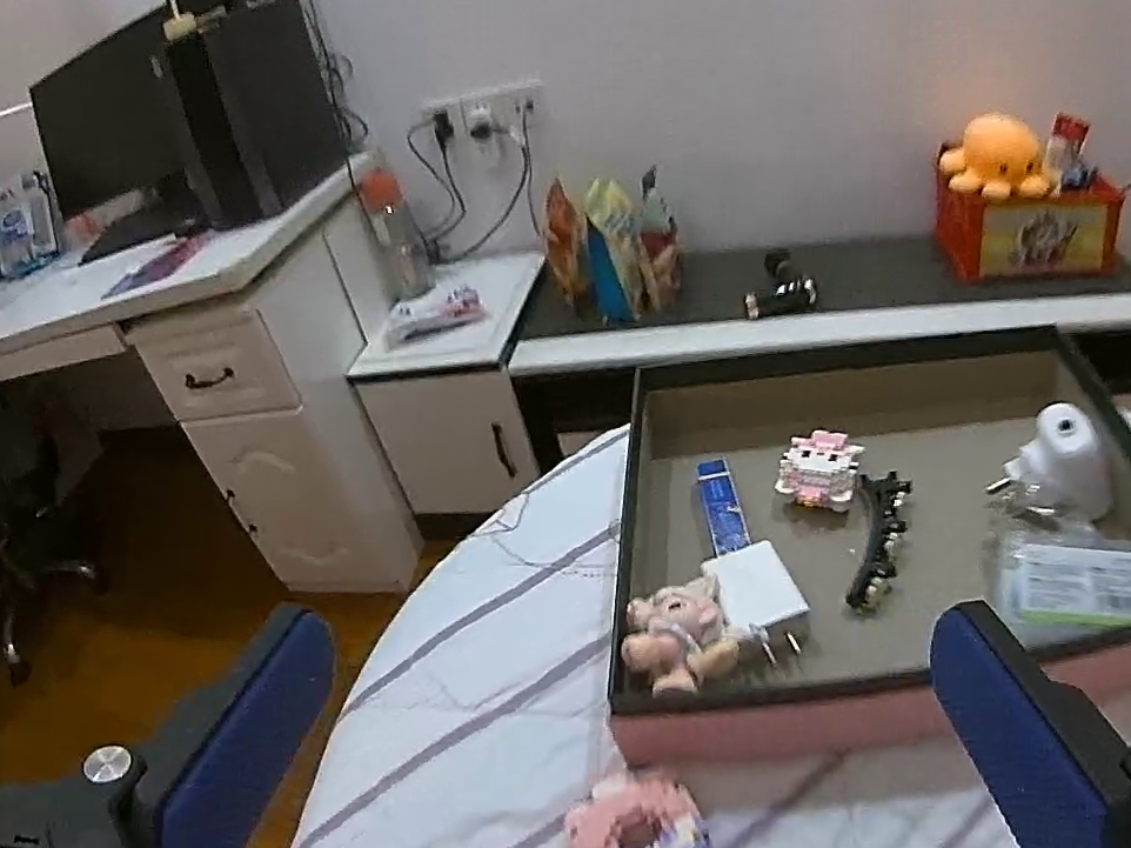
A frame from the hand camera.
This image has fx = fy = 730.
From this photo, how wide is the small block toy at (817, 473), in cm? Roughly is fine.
5 cm.
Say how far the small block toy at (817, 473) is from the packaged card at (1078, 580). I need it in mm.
155 mm.
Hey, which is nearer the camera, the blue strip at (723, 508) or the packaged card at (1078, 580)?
The packaged card.
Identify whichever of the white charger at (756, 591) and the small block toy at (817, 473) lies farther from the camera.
The small block toy.
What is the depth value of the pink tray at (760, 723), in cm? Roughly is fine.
27 cm.
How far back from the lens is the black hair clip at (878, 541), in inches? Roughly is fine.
14 in.
